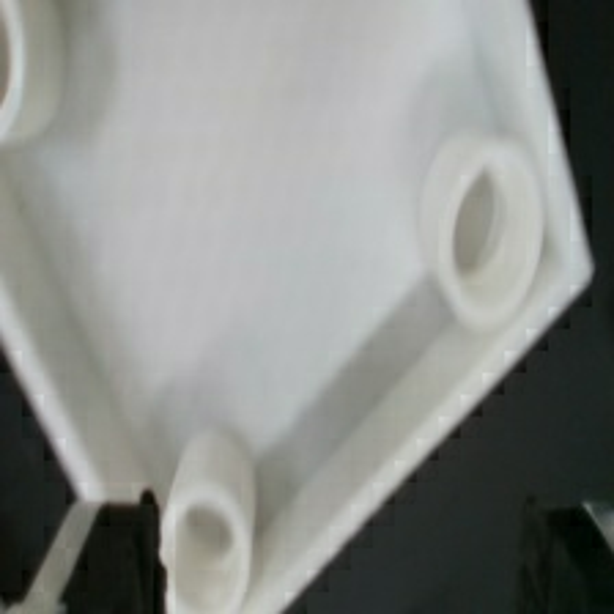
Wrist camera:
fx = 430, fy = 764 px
Input: If I'm looking through this camera, how far away is pixel <50, 47>, in centimetres?
Output: 13.5 cm.
Input: How far is pixel <374, 439> from where the picture was taken, in centimetres?
Output: 16.1 cm.
Input: What is the distance between the camera and pixel <566, 272>, in centimetres?
Output: 14.1 cm.
Input: Tell me the distance from the viewpoint to pixel <102, 102>. Report lengths in centimetres.
Output: 14.9 cm.
Input: Depth reading at pixel <15, 330>, in centimetres?
Output: 13.4 cm.
